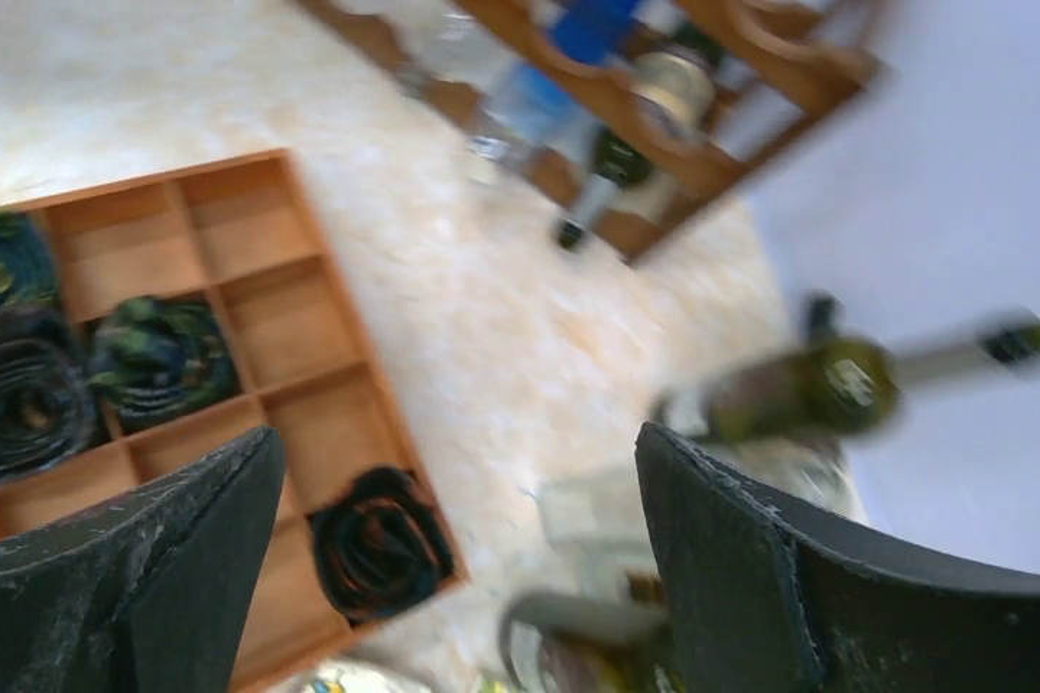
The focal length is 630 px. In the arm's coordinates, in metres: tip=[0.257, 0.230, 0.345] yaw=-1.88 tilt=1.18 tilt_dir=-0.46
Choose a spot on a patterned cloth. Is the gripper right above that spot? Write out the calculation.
Patterned cloth: pixel (159, 360)
Going straight down, the gripper lands at: (312, 504)
Offset right in the image ~ -0.105 m
Offset up in the image ~ 0.081 m
Image right, in the arm's axes = (cos(yaw), sin(yaw)) = (cos(-1.88), sin(-1.88)) = (-0.304, -0.953)
Image up, in the arm's axes = (-sin(yaw), cos(yaw)) = (0.953, -0.304)
Move = offset right * image right + offset up * image up = -0.105 * (-0.304, -0.953) + 0.081 * (0.953, -0.304) = (0.109, 0.075) m
New position = tip + move = (0.257, 0.230) + (0.109, 0.075) = (0.366, 0.305) m
Length of the move = sqrt(0.109**2 + 0.075**2) = 0.132 m
Lined up (within 0.02 m)? 0.132 >= 0.02, so no
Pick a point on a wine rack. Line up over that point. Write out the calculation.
Wine rack: pixel (815, 71)
Going straight down, the gripper lands at: (312, 504)
Offset right in the image ~ 0.252 m
Offset up in the image ~ 0.246 m
Image right, in the arm's axes = (cos(yaw), sin(yaw)) = (cos(-1.88), sin(-1.88)) = (-0.304, -0.953)
Image up, in the arm's axes = (-sin(yaw), cos(yaw)) = (0.953, -0.304)
Move = offset right * image right + offset up * image up = 0.252 * (-0.304, -0.953) + 0.246 * (0.953, -0.304) = (0.158, -0.315) m
New position = tip + move = (0.257, 0.230) + (0.158, -0.315) = (0.415, -0.085) m
Length of the move = sqrt(0.158**2 + (-0.315)**2) = 0.352 m
Lined up already (within 0.02 m)? 0.352 >= 0.02, so no
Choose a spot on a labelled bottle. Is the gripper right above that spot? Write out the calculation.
Labelled bottle: pixel (826, 389)
Going straight down, the gripper lands at: (312, 504)
Offset right in the image ~ 0.290 m
Offset up in the image ~ 0.065 m
Image right, in the arm's axes = (cos(yaw), sin(yaw)) = (cos(-1.88), sin(-1.88)) = (-0.304, -0.953)
Image up, in the arm's axes = (-sin(yaw), cos(yaw)) = (0.953, -0.304)
Move = offset right * image right + offset up * image up = 0.290 * (-0.304, -0.953) + 0.065 * (0.953, -0.304) = (-0.026, -0.296) m
New position = tip + move = (0.257, 0.230) + (-0.026, -0.296) = (0.231, -0.066) m
Length of the move = sqrt((-0.026)**2 + (-0.296)**2) = 0.297 m
Lined up (within 0.02 m)? 0.297 >= 0.02, so no
